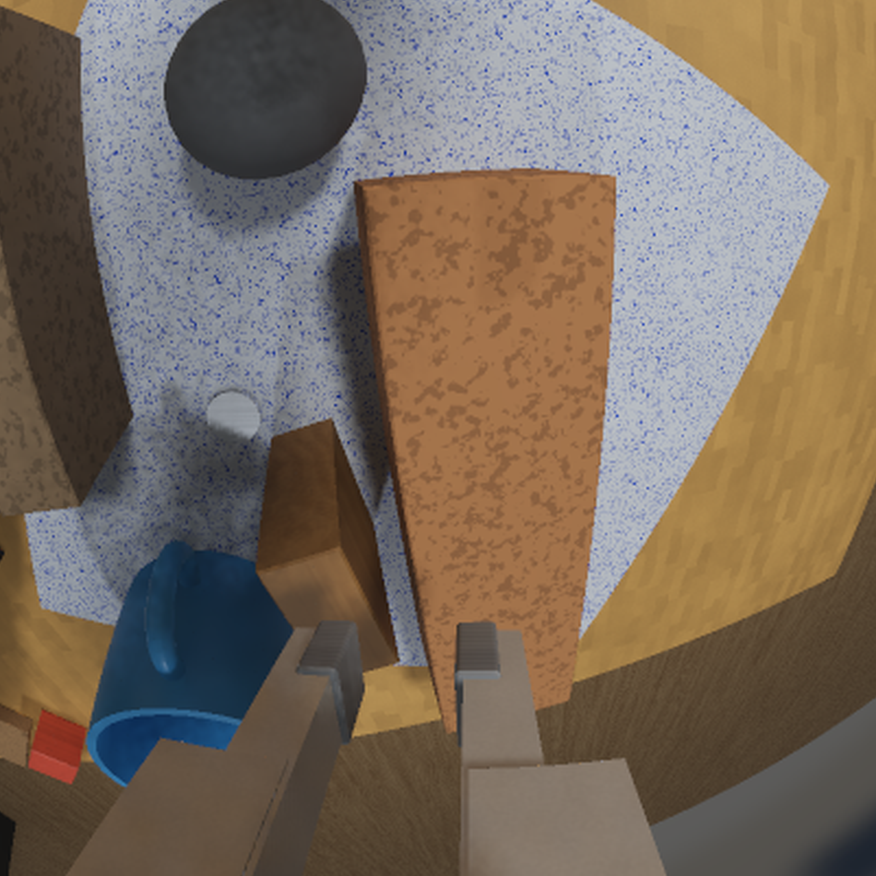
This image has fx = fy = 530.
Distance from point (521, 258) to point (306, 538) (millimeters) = 95
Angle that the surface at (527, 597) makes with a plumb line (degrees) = 90
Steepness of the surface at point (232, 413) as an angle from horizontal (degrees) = 0
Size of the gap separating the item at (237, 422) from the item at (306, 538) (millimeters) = 6
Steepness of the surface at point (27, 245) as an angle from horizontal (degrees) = 90
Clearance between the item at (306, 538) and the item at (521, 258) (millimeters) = 11
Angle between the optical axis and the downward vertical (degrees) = 31
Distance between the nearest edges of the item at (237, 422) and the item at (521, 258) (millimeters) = 47
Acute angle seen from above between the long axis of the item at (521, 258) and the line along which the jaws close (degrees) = 88
